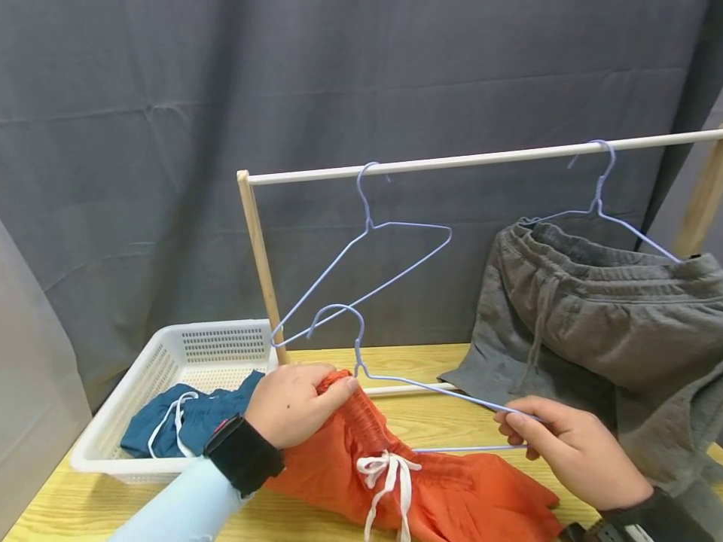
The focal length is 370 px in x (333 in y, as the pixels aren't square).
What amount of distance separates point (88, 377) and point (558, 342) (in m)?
0.790

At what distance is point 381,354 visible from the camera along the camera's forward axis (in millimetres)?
791

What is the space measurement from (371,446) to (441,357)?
1.287ft

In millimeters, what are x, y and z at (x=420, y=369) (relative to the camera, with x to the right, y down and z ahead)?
(114, 215, 753)

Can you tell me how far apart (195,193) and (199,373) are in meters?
0.421

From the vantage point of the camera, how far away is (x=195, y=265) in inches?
27.87

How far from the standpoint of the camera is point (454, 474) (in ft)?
1.608

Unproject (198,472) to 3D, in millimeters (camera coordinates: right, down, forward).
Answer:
(-152, 211, 328)

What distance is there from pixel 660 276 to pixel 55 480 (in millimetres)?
890

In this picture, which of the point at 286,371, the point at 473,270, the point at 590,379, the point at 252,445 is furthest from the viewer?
the point at 473,270

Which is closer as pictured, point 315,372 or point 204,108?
point 315,372

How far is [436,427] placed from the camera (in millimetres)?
619

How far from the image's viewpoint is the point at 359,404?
0.410 metres

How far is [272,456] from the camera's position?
345mm

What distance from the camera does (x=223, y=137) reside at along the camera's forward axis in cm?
60.7

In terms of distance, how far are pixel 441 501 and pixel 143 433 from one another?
437 mm

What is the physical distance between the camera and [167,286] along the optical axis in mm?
721

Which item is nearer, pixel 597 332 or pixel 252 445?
pixel 252 445

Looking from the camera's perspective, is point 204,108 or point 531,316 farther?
point 531,316

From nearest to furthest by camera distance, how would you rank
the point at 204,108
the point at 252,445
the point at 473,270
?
the point at 252,445 → the point at 204,108 → the point at 473,270

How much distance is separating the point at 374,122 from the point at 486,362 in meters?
0.528

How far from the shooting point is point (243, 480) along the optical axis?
33.2cm

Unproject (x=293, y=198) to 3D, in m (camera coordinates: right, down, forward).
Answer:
(-0.131, -0.156, 0.703)
